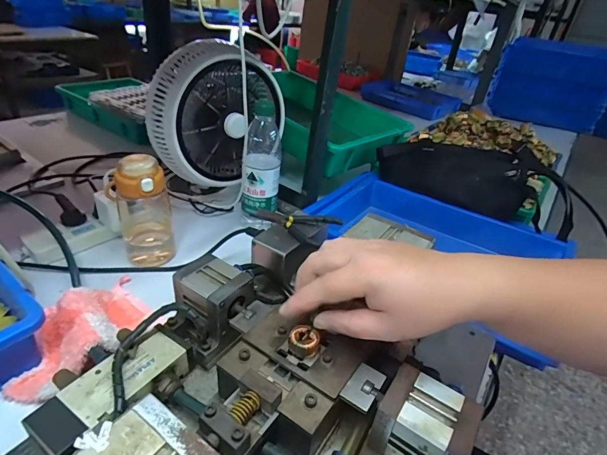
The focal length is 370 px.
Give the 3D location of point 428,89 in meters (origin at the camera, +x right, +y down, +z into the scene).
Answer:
(0.586, -0.646, 1.727)

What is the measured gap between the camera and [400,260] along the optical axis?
0.938ft

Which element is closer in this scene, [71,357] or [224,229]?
[71,357]

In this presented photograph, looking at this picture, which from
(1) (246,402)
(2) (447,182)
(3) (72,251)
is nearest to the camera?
(1) (246,402)

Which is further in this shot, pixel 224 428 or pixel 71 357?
pixel 71 357

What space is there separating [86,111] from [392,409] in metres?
1.089

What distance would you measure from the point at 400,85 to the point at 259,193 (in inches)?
51.67

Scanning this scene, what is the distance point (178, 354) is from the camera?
35.3cm

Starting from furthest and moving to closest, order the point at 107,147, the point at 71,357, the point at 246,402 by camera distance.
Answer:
the point at 107,147
the point at 71,357
the point at 246,402

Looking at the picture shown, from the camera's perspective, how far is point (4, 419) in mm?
362

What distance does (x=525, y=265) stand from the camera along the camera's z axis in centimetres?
30.6

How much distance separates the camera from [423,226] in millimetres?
732

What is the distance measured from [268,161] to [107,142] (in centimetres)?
66.9

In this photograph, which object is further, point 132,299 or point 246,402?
point 132,299

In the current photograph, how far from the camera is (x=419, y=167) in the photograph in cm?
71.9

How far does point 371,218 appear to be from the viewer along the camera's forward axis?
0.473 meters

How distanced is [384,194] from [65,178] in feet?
2.122

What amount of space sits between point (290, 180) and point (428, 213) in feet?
1.033

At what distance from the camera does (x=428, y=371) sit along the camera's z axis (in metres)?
0.351

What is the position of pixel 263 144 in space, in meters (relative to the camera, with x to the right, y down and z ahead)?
(-0.066, -0.139, 0.618)

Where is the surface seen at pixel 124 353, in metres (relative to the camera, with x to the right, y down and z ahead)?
(-0.161, 0.113, 0.331)

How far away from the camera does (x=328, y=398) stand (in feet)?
0.983

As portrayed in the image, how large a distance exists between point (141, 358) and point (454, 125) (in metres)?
1.010
